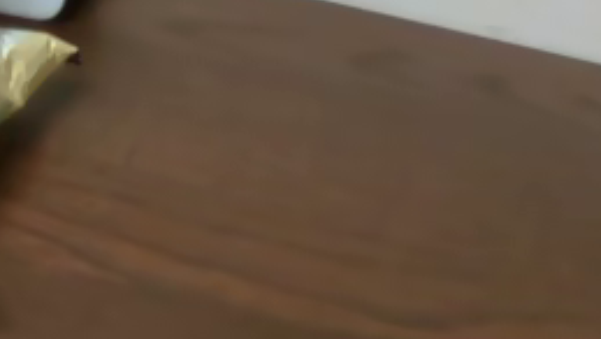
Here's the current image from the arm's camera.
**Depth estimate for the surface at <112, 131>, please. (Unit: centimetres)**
I'd say 41.3 cm.

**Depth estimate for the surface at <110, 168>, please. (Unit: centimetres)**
I'd say 38.7 cm.

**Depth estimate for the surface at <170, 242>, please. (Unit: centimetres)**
I'd say 35.3 cm.

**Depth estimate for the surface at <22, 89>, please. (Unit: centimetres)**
I'd say 36.0 cm.

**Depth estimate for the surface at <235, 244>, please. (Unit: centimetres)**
I'd say 36.0 cm.

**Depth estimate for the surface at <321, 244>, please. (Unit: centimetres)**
I'd say 37.2 cm.

